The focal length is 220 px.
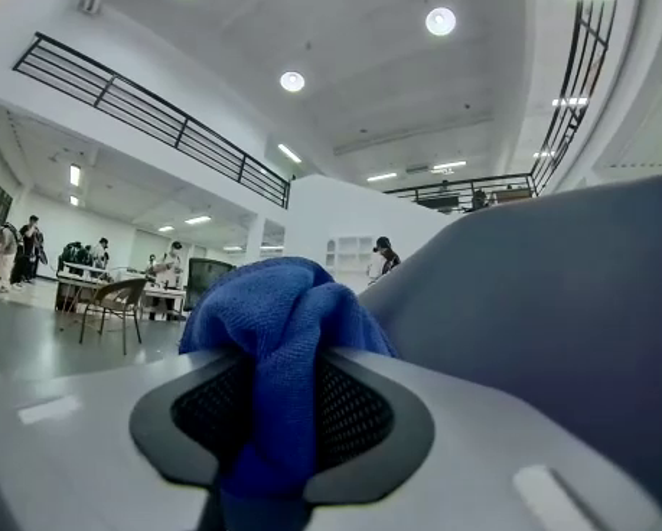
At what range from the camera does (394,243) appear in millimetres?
3798

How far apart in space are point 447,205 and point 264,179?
4627 mm

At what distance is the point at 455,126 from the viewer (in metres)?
5.452

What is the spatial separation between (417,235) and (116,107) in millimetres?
5369

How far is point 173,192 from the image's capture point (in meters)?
3.530

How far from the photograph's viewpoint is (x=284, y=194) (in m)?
5.484

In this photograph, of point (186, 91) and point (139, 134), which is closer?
point (139, 134)

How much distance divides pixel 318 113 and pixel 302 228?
3.707 metres

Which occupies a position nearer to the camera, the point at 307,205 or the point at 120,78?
the point at 120,78

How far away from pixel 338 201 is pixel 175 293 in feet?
11.564

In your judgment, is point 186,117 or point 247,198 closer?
point 186,117

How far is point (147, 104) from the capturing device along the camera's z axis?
7.280ft

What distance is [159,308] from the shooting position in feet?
9.595

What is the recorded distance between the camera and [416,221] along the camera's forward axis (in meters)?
3.758

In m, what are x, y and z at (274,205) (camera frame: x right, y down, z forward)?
(-1.311, -1.418, 4.900)

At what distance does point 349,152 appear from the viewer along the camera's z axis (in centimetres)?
708.9

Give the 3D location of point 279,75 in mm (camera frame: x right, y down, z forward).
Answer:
(-1086, -4624, 4081)
